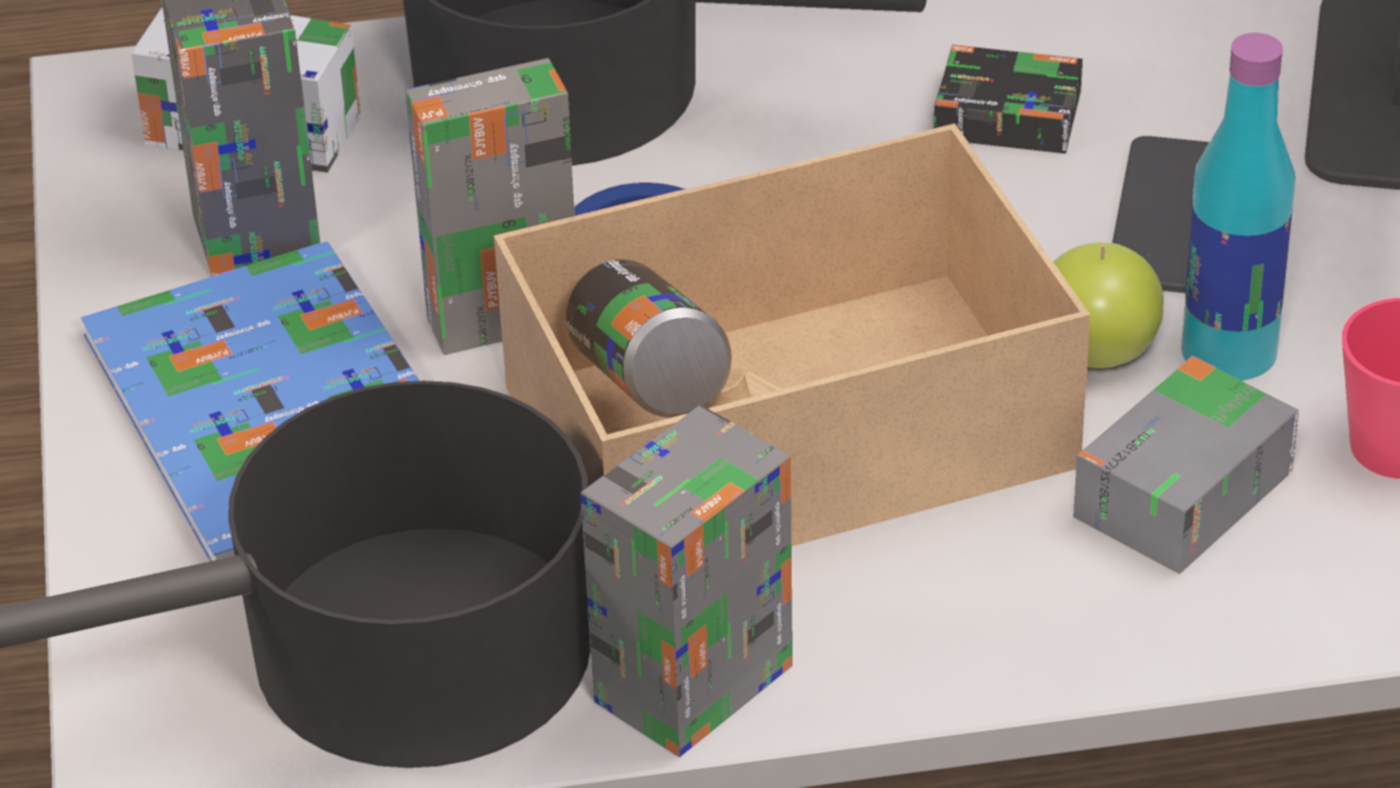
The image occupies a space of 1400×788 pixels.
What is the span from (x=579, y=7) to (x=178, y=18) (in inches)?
15.44

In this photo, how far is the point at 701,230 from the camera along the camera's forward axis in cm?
224.1

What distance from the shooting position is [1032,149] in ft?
8.00

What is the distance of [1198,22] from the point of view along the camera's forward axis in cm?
254.8

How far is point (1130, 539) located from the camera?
214.1 cm

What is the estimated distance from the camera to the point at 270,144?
230.3 cm

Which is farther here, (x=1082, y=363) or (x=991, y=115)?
(x=991, y=115)

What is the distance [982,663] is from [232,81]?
1.965ft

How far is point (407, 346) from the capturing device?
230.3 cm

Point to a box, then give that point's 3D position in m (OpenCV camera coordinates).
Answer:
[1185, 464], at (0.283, 0.041, 2.125)

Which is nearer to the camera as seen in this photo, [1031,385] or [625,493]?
[625,493]

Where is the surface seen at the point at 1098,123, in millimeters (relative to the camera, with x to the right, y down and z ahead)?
(269, -182, 2462)

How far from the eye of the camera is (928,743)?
2039 mm

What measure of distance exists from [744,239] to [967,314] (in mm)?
157

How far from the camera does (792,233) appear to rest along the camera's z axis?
226.9 centimetres

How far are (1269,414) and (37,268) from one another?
803 millimetres

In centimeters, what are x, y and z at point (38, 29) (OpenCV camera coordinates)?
(-72.3, -39.8, 399.0)

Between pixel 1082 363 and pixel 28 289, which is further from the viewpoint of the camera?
pixel 28 289
